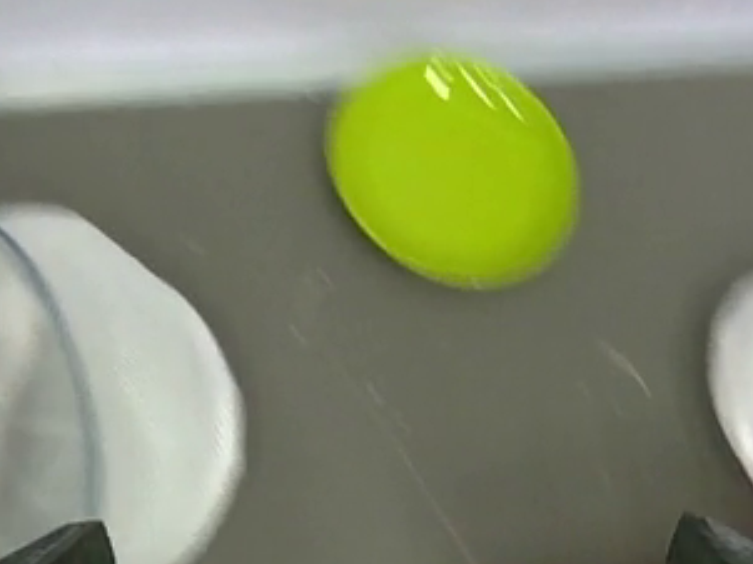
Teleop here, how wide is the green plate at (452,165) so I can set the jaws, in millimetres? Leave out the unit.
152
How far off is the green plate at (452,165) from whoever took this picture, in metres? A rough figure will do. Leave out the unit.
0.59
